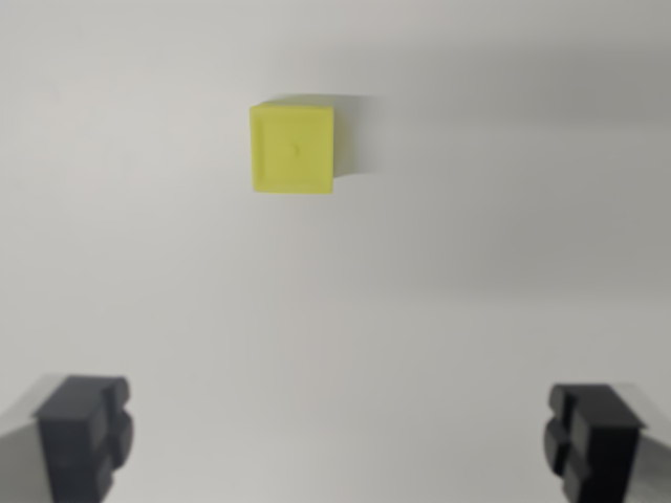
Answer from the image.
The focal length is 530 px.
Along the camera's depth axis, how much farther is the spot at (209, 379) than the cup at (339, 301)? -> No cup in view, so I can't say.
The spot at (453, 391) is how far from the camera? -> 46.0 cm
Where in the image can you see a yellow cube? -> (293, 149)
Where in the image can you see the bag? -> No bag in view, so I can't say.
